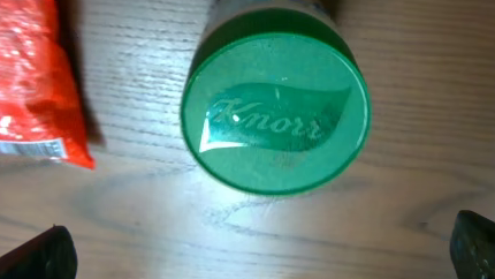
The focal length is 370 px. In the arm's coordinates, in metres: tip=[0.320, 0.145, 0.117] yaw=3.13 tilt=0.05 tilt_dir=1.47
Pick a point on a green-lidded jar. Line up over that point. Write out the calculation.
Green-lidded jar: pixel (275, 110)
Where the gripper would land: (254, 159)
Gap right in the picture ≈ 0.007 m
Gap up in the picture ≈ 0.019 m
Picture right, in the arm's axes = (cos(yaw), sin(yaw)) = (cos(3.13), sin(3.13)) = (-1.000, 0.012)
Picture up, in the arm's axes = (-sin(yaw), cos(yaw)) = (-0.012, -1.000)
Move = gap right × picture right + gap up × picture up = 0.007 × (-1.000, 0.012) + 0.019 × (-0.012, -1.000) = (-0.007, -0.019) m
New position = tip + move = (0.320, 0.145) + (-0.007, -0.019) = (0.313, 0.126) m
Length of the move = √((-0.007)² + (-0.019)²) = 0.02025 m
Lined up before moving (within 0.02 m)? 0.02025 ≥ 0.02, so no
